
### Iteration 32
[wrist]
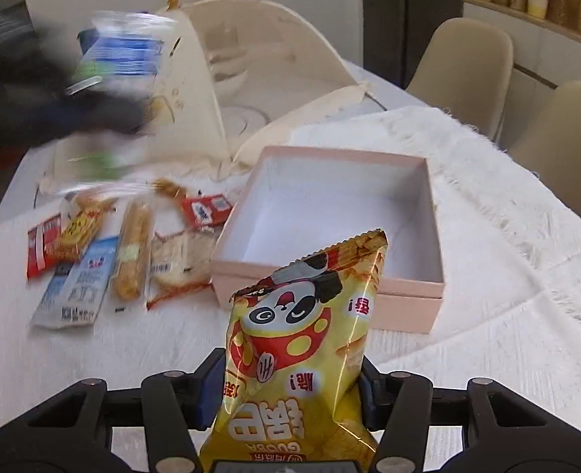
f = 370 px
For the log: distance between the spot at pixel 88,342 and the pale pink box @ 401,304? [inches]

Just about 12.2 in.

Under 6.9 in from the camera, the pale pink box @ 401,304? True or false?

false


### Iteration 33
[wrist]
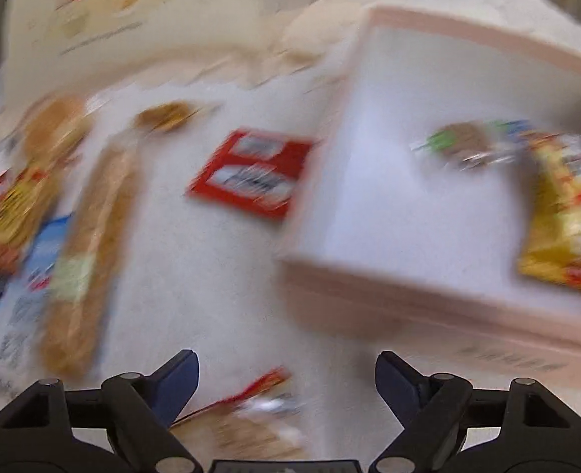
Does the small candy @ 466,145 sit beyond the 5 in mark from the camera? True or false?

true


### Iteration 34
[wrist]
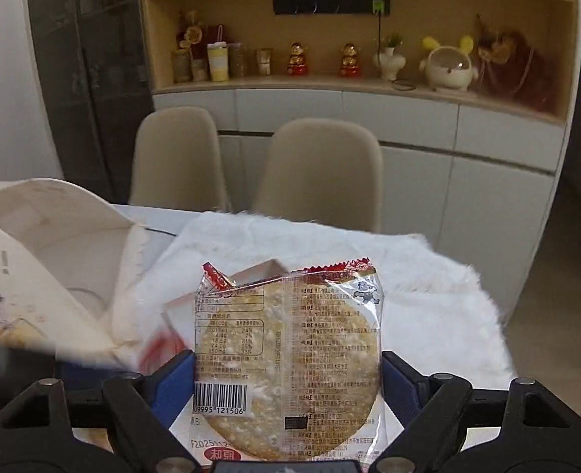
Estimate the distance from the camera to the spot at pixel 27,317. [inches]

Somewhere near 17.8 in.

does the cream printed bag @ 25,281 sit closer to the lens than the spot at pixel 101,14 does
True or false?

true

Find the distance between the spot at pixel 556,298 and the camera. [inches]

Roughly 67.3 in.

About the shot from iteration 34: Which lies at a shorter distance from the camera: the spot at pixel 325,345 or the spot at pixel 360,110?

the spot at pixel 325,345

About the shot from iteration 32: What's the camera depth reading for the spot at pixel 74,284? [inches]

Close to 14.8 in.

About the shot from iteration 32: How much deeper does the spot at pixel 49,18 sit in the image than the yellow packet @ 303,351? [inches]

Around 50.4 in deeper.

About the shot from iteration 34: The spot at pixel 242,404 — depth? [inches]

It's 4.4 in away.

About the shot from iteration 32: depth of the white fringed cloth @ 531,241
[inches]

It's roughly 15.6 in from the lens.

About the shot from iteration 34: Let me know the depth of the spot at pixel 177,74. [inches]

Approximately 63.5 in.

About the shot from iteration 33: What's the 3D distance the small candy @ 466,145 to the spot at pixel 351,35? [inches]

Close to 6.8 in.

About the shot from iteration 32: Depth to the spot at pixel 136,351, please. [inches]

I'd say 12.9 in.

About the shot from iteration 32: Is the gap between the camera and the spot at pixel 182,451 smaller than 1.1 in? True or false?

false

